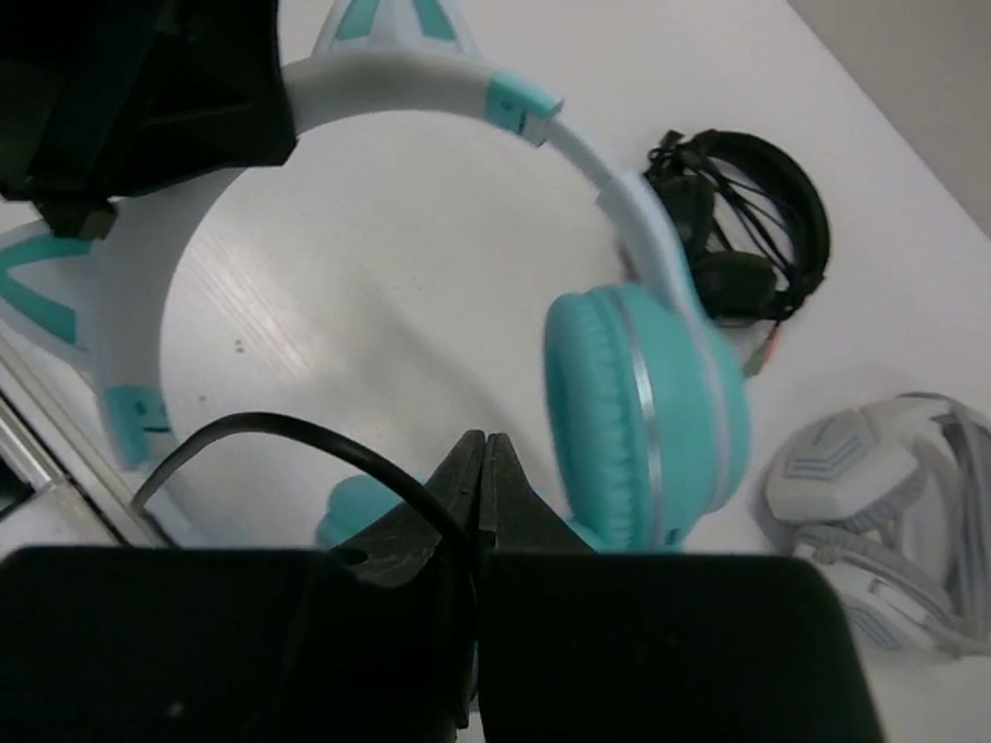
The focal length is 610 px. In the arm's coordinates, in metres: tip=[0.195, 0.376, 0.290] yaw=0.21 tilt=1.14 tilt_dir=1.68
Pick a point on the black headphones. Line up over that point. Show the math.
Black headphones: pixel (744, 232)
Going straight down, the gripper lands at: (412, 497)
Gap right in the picture ≈ 0.249 m
Gap up in the picture ≈ 0.207 m
Picture right, in the arm's axes = (cos(yaw), sin(yaw)) = (cos(0.21), sin(0.21)) = (0.978, 0.208)
Picture up, in the arm's axes = (-sin(yaw), cos(yaw)) = (-0.208, 0.978)
Move = gap right × picture right + gap up × picture up = 0.249 × (0.978, 0.208) + 0.207 × (-0.208, 0.978) = (0.200, 0.254) m
Goal = tip + move = (0.195, 0.376) + (0.200, 0.254) = (0.395, 0.630) m
Distance to move = √(0.200² + 0.254²) = 0.323 m
Lined up to begin with (within 0.02 m)? 0.323 ≥ 0.02, so no
